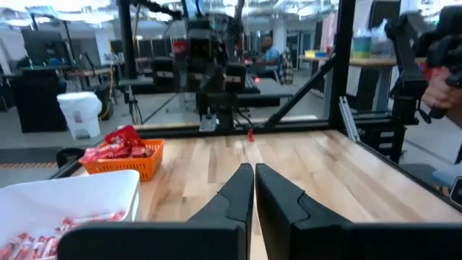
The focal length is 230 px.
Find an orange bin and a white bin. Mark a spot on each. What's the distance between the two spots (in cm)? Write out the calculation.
Orange bin: pixel (146, 165), depth ~ 47.9 cm
White bin: pixel (81, 105), depth ~ 325.7 cm
Difference across the image ~ 200.6 cm
Depth difference = 325.7 - 47.9 = 277.8 cm
Total distance = sqrt(difference across the image**2 + depth difference**2) = sqrt(200.6**2 + 277.8**2) = 342.7 cm
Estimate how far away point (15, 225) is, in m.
0.334
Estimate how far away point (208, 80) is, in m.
0.452
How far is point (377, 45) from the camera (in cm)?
207.9
